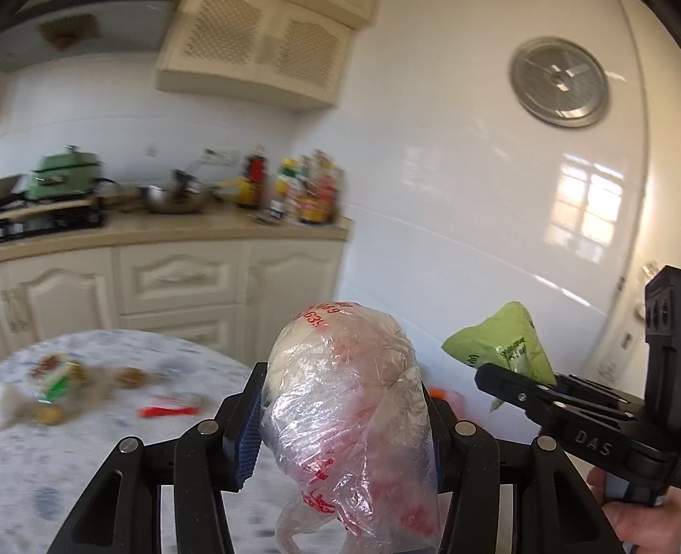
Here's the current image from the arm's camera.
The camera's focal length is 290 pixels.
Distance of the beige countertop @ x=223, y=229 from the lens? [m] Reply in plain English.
Looking through the camera, the beige countertop @ x=223, y=229 is about 0.802 meters away.
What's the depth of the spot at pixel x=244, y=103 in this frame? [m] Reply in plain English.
From where the picture was taken, the spot at pixel x=244, y=103 is about 1.160 meters away.
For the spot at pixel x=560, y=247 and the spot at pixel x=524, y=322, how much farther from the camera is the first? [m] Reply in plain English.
Compared with the spot at pixel x=524, y=322, the spot at pixel x=560, y=247 is farther from the lens by 0.376 meters.
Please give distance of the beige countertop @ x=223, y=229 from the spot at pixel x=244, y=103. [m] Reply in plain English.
The vector from the beige countertop @ x=223, y=229 to the spot at pixel x=244, y=103 has a length of 0.792 meters.
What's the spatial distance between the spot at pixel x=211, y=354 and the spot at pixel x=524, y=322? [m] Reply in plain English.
The Euclidean distance from the spot at pixel x=211, y=354 to the spot at pixel x=524, y=322 measures 0.392 meters.
